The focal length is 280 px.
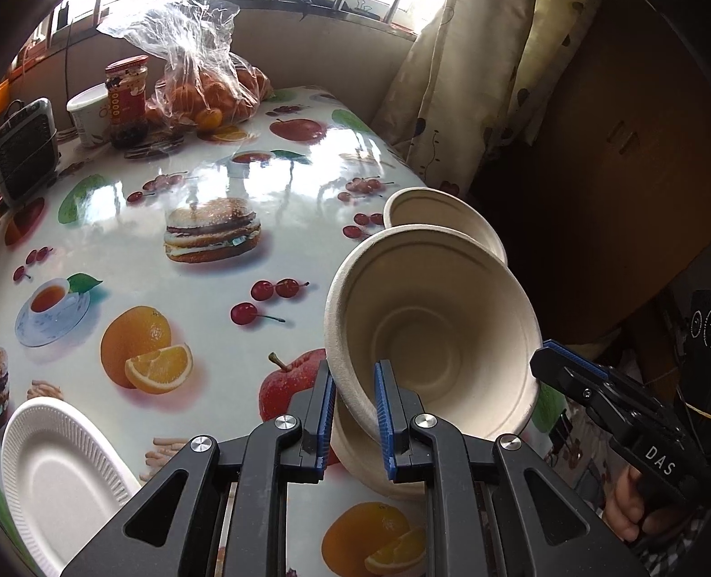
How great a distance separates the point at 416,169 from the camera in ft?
1.723

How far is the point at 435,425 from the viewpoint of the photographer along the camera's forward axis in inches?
2.93

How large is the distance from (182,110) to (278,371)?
0.385 meters

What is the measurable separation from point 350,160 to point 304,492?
1.247 feet

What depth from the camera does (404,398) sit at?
0.091 metres

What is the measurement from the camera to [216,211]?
0.245 m

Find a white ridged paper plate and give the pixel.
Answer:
(57,482)

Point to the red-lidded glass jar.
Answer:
(126, 101)

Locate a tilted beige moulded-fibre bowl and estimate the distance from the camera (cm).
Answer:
[439, 338], 17.5 cm

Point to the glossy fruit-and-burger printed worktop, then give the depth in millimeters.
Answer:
[175, 275], 195 millimeters

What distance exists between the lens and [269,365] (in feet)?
0.604

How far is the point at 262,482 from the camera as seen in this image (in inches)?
2.04

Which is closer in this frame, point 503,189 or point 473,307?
point 473,307

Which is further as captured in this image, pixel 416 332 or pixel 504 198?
pixel 504 198

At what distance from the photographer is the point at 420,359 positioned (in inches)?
6.70

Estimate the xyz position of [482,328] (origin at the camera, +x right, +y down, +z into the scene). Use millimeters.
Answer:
(82, 25, 166)

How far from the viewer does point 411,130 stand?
0.647 m

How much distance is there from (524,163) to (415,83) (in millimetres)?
472

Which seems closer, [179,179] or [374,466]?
[374,466]

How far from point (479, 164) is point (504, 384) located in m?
0.512

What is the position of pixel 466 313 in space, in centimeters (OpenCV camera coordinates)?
(7.3, 1.6, 17.2)
